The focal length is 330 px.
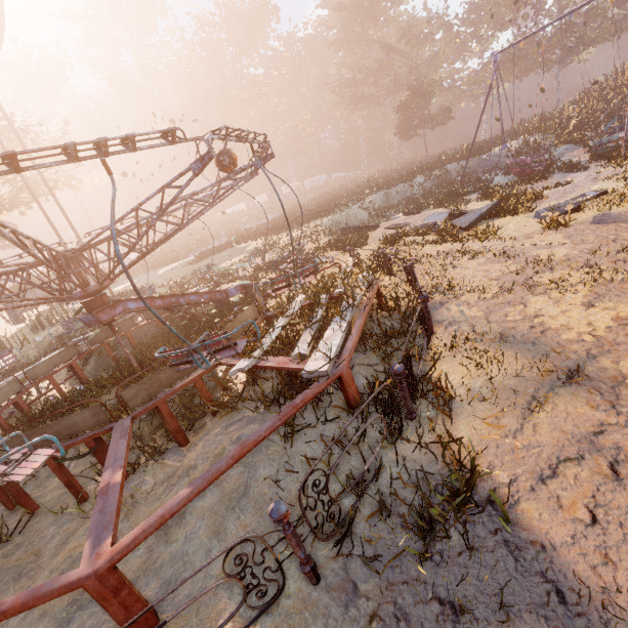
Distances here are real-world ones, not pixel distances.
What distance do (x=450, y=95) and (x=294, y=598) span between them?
233 feet

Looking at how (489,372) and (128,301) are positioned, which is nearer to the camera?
(489,372)

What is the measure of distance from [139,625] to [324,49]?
3322 inches

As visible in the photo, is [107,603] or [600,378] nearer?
[107,603]

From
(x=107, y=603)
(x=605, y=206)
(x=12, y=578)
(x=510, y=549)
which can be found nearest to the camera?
(x=510, y=549)

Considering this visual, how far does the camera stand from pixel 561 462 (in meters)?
2.94

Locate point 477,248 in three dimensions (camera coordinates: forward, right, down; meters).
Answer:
(8.41, 4.17, -1.66)

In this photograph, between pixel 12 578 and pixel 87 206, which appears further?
pixel 87 206

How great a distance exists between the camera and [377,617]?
2.52 meters

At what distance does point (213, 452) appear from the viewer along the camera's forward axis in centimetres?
478

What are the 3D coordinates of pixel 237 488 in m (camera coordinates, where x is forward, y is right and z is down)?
(4.12, -0.98, 2.22)

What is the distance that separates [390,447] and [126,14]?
245 ft

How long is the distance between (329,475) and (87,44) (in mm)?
77852

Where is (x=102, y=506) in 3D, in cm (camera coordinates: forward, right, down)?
(339, -222, 203)

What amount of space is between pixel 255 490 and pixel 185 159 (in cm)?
6439

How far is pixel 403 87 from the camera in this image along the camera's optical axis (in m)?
49.0

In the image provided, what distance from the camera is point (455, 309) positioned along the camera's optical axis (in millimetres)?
6091

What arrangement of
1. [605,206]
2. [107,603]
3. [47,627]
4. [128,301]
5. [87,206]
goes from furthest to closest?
[87,206]
[605,206]
[128,301]
[47,627]
[107,603]

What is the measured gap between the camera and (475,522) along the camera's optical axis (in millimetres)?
2733

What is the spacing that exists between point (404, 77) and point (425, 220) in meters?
50.3

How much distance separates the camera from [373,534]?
9.59 ft

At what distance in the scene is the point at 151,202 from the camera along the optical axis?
61601 millimetres

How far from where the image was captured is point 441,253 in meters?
9.38
